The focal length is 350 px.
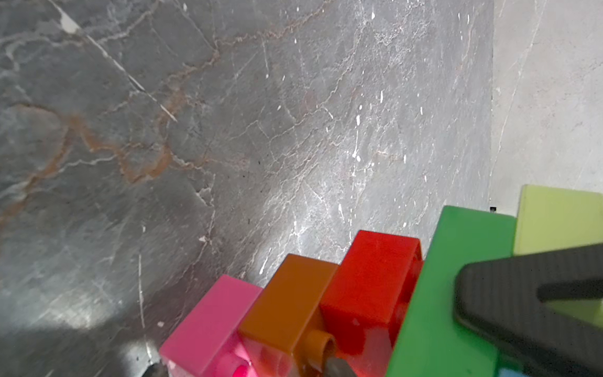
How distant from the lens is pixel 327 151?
175mm

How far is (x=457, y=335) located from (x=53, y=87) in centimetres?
10.3

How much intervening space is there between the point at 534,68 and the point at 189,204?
690 mm

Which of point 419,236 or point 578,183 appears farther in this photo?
point 578,183

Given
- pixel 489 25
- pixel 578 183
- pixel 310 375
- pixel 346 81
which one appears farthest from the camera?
pixel 578 183

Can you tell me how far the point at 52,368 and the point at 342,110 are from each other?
0.16 metres

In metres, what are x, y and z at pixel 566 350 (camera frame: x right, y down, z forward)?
(0.047, 0.028, 0.073)

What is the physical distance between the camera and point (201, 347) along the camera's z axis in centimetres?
9.5

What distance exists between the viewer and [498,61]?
64.7cm

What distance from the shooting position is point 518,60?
2.093 feet

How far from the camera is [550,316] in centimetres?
7.8

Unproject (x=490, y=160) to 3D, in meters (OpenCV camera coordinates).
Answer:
(0.302, -0.043, 0.638)

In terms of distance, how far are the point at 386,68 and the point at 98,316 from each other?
208 millimetres

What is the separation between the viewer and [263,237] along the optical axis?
0.452 feet

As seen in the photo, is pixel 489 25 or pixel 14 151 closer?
pixel 14 151

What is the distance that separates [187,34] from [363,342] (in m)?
0.09

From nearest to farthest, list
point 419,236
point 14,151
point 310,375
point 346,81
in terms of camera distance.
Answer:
point 14,151 → point 310,375 → point 346,81 → point 419,236

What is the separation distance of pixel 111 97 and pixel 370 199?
17.0 centimetres

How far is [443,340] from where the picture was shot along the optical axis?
8.4cm

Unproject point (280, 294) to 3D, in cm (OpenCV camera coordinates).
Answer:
(-0.7, 2.9, 10.3)

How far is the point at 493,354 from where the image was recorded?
0.266 feet

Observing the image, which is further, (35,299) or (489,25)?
(489,25)

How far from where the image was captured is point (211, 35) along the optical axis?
0.354ft
